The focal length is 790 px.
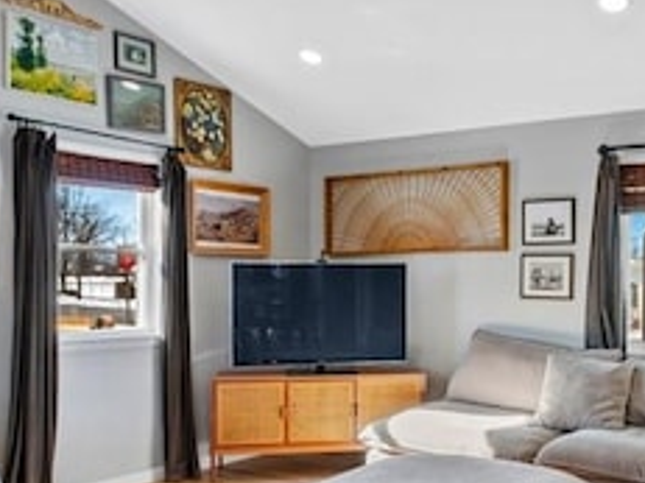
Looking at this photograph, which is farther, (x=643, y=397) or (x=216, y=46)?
(x=216, y=46)

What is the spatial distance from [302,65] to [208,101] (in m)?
0.75

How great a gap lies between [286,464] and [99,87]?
8.65ft

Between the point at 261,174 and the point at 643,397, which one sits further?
the point at 261,174

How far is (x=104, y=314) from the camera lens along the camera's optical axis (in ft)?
16.6

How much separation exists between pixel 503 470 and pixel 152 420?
282 cm

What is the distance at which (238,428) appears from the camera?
16.5ft

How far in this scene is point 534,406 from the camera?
14.7 feet

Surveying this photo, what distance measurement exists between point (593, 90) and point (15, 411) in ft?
12.0

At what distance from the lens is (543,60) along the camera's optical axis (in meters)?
4.37

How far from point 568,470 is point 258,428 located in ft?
6.96

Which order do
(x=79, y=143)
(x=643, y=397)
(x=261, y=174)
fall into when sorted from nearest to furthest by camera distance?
(x=643, y=397), (x=79, y=143), (x=261, y=174)

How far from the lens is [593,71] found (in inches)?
171

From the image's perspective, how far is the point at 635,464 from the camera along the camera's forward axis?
3.37 m

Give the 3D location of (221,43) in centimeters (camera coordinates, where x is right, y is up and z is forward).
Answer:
(-56, 120, 513)

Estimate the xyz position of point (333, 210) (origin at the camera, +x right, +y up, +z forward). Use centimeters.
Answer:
(13, 22, 606)

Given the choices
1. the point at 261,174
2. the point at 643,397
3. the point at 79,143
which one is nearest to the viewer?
the point at 643,397

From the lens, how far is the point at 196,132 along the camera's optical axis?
543 centimetres

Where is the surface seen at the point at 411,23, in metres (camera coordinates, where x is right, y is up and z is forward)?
(0.52, 1.18, 4.37)

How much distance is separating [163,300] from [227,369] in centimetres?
67

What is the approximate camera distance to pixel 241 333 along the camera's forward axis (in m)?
5.23

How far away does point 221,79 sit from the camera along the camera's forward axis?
5.58 metres
